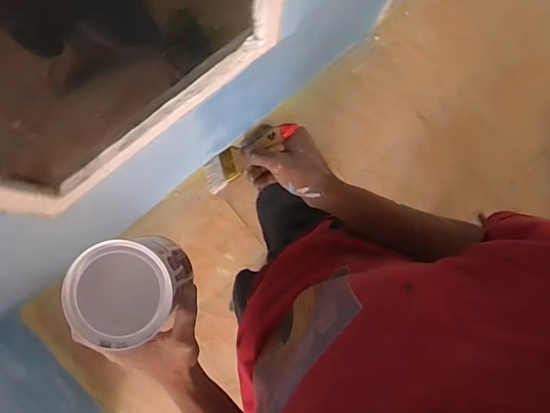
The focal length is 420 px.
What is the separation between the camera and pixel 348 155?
163.9 cm

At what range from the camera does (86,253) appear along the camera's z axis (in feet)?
1.36

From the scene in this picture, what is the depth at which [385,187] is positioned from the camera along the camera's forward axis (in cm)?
165.8

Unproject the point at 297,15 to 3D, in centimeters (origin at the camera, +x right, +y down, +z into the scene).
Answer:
(5.7, -47.7, 106.2)

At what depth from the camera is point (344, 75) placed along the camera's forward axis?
5.204ft

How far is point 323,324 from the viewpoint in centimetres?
36.6

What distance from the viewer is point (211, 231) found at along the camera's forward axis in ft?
5.03

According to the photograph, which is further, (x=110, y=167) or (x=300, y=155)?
(x=110, y=167)

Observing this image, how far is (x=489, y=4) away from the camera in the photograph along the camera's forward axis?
1.60 m

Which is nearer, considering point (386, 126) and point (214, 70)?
point (214, 70)

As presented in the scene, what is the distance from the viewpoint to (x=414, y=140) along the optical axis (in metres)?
1.62

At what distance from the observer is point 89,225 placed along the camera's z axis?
1195 mm

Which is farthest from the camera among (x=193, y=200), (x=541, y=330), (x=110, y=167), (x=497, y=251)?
(x=193, y=200)

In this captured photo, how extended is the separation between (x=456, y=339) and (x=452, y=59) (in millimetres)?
1611

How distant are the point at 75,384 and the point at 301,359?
1.38m

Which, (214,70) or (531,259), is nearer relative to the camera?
(531,259)

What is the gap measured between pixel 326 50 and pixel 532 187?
990 millimetres

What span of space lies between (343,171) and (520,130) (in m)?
0.68

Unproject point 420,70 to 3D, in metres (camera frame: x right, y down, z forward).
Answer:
(0.552, -0.516, 1.611)

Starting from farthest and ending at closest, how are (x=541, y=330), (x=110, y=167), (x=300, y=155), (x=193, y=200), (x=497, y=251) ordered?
(x=193, y=200), (x=110, y=167), (x=300, y=155), (x=497, y=251), (x=541, y=330)

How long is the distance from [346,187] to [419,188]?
1.22 meters

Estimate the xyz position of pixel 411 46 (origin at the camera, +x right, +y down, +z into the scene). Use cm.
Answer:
(51.2, -60.2, 159.9)

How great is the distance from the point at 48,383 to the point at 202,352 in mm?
494
